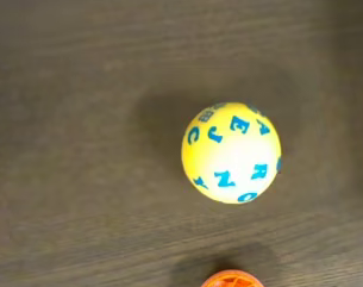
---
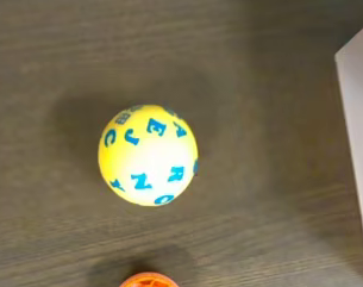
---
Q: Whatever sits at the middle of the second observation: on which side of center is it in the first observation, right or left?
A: right
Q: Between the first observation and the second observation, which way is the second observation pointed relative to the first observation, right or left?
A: right
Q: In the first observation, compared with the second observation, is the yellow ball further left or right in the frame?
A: right
